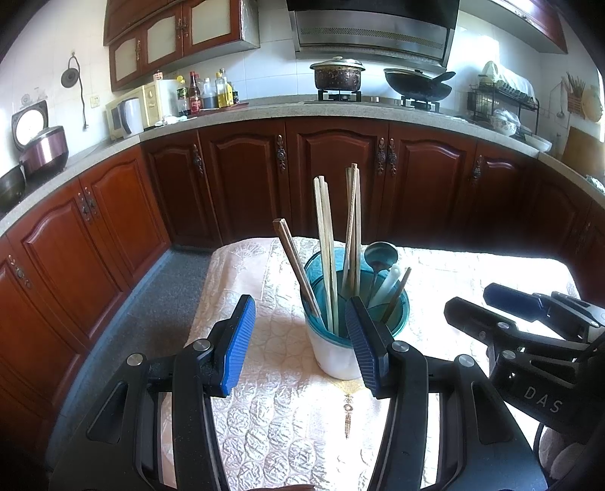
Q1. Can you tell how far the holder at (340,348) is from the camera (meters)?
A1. approximately 0.205m

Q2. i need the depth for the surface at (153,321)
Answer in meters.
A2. approximately 0.941m

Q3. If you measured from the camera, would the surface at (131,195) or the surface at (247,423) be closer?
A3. the surface at (247,423)

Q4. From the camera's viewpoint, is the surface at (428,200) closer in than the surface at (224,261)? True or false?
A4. false

